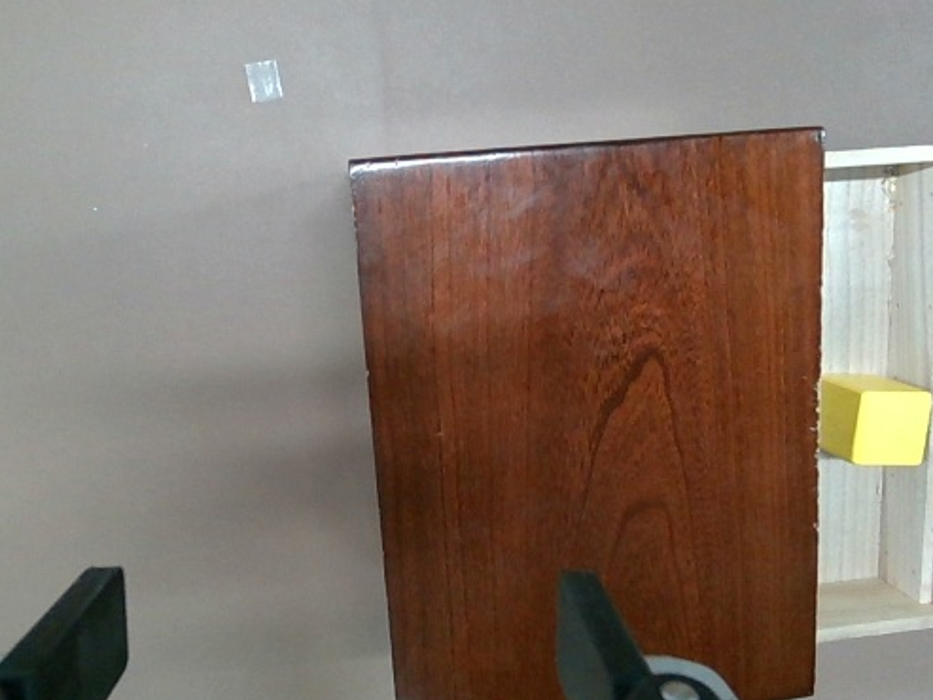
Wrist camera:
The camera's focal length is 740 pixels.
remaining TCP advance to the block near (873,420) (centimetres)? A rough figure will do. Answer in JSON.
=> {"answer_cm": 29}
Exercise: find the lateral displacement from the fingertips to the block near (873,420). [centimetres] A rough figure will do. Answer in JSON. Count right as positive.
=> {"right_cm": 32}
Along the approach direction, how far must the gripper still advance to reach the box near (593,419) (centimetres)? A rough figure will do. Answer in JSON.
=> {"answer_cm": 24}
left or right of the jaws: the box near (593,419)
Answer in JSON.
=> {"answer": "right"}
